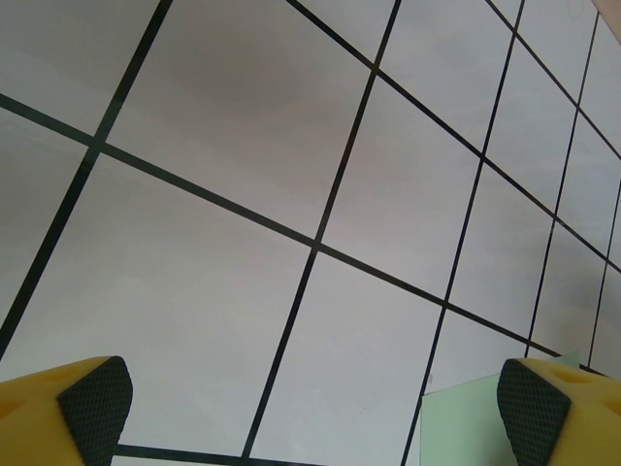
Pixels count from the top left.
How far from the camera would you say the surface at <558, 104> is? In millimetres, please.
302

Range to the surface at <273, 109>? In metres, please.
0.171

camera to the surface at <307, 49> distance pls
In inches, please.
7.1

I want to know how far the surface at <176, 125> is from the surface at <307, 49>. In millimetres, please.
75

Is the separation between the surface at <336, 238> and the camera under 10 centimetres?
No.

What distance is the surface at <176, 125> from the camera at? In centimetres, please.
14.9

